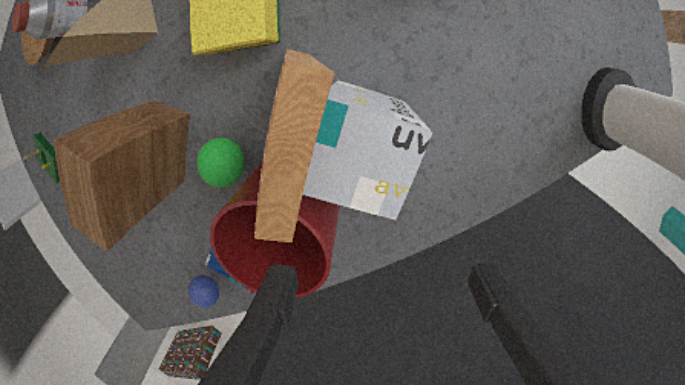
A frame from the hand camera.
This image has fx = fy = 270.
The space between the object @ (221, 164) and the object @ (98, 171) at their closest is 30 mm.
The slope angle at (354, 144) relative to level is 0°.
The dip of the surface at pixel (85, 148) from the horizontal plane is 90°.
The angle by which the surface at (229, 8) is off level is 0°.
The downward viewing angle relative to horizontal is 61°.
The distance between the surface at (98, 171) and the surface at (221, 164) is 97 mm.
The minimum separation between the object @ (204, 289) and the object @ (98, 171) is 128 mm.
